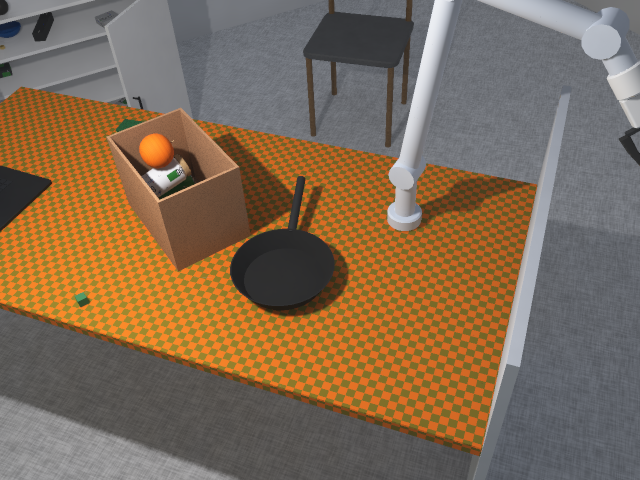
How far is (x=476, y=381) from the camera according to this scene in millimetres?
1304

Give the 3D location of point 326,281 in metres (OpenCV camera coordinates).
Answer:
(0.015, 0.093, 1.466)

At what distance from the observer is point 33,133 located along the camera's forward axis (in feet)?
6.50

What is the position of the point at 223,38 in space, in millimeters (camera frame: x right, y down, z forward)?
(-592, -1237, 3994)

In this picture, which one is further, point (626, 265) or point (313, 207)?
point (626, 265)

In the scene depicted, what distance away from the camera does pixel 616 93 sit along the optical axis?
1.16 meters

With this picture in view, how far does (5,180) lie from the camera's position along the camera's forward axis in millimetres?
1804

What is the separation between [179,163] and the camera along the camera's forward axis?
5.303 ft

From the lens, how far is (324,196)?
171.8 centimetres

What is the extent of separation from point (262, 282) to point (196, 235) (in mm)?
189

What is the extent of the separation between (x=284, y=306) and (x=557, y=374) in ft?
4.08

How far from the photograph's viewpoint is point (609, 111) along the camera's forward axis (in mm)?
3284

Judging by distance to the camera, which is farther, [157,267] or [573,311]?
[573,311]

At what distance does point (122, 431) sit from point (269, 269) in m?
0.98

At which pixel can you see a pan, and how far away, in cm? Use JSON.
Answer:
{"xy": [283, 264], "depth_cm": 154.7}

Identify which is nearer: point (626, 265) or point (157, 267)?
point (157, 267)

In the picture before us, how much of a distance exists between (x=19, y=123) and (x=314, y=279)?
1147 millimetres

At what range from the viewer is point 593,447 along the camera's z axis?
2.03 metres
